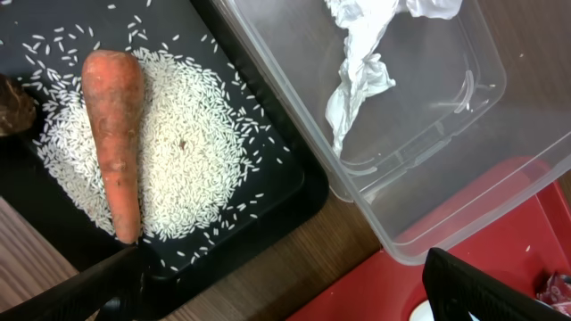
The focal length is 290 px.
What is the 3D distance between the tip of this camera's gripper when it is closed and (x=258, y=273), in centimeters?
19.2

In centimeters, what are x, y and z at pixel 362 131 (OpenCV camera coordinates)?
(6.7, -2.6, 25.4)

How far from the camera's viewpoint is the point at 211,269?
24.7cm

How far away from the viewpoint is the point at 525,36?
0.264 m

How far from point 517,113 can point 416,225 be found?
14.6 cm

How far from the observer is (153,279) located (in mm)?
253

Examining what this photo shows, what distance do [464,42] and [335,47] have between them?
0.388 ft

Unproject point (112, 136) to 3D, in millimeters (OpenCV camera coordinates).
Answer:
(-119, -17, 197)

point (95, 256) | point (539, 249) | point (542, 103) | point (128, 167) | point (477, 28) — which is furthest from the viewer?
point (539, 249)

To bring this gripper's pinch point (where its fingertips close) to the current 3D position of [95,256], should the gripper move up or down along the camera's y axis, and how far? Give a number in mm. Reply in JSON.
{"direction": "down", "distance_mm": 44}

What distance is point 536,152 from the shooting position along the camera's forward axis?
0.291 meters

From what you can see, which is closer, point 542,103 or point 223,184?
point 223,184

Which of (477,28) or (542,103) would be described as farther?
(542,103)

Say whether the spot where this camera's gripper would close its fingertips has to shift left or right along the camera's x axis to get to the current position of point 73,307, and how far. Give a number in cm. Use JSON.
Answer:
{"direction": "left", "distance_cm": 4.7}

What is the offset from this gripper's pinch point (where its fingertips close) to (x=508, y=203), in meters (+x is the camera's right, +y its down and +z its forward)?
(0.134, -0.008, 0.076)

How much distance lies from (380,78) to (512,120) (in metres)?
0.152

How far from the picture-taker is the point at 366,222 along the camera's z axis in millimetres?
278

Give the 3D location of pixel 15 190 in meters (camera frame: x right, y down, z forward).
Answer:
(-0.197, 0.021, 0.208)

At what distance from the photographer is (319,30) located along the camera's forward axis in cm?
23.4

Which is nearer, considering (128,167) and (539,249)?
(128,167)

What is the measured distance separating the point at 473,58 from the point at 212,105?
0.767 feet

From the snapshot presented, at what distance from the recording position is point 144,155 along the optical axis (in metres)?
0.226

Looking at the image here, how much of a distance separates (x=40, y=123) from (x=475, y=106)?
0.367 m

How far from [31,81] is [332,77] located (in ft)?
0.747

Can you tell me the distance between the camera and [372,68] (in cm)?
22.7

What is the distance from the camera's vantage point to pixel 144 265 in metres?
0.250

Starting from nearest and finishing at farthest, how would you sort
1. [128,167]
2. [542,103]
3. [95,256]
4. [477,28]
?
[128,167] → [95,256] → [477,28] → [542,103]
